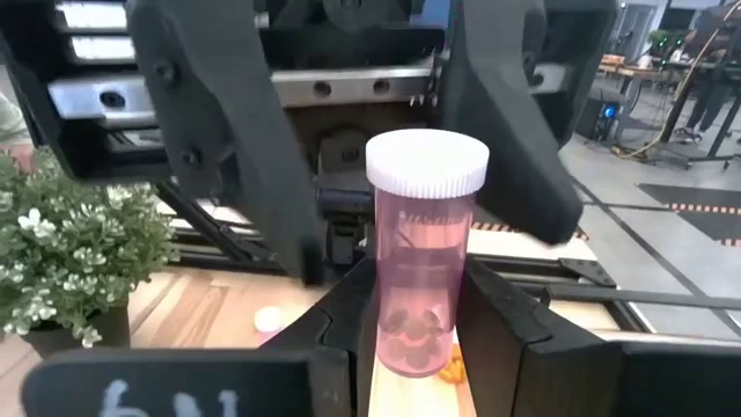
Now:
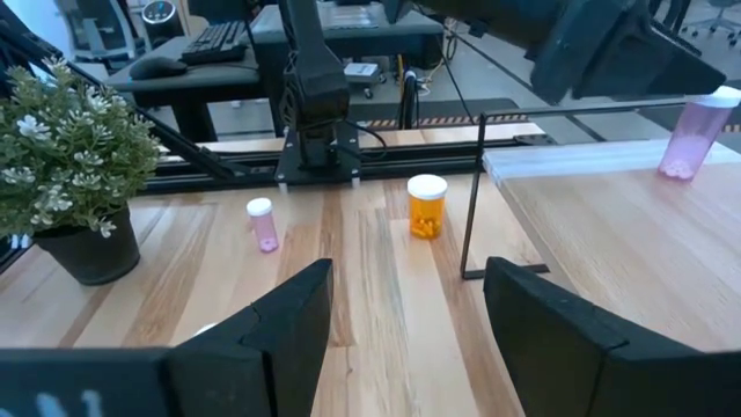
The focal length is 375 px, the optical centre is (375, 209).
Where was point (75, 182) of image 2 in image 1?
[67, 286]
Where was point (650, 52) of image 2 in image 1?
moved
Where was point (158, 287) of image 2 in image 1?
hidden
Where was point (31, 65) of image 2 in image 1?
hidden
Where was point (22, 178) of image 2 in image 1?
[9, 277]
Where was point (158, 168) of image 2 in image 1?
[176, 235]
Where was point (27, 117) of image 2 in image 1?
[32, 212]
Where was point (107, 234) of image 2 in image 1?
[88, 346]
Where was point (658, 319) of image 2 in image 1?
out of view
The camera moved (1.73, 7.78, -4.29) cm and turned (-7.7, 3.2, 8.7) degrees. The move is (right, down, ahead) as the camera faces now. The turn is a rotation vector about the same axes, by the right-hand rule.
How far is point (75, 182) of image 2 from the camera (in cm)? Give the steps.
Same point in image 1: (67, 286)
Lens distortion: small
With the camera's turn undone = (67, 286) rotated by (7.7, -3.2, -8.7) degrees = (51, 285)
Parallax in y = 285 − 182 = 103 px
Pixels from centre = 285 − 209 = 76 px
Depth = (focal length × move down − pixels from centre × move ahead) / parallax = (375 × 7.78 − 76 × (-4.29)) / 103 = (2917.5 − (-326.04)) / 103 = 3243.54 / 103 = 31.5 cm
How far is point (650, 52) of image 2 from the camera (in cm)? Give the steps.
Same point in image 1: it moved, so can't triangulate
Depth by eye ≈ 20.6 cm
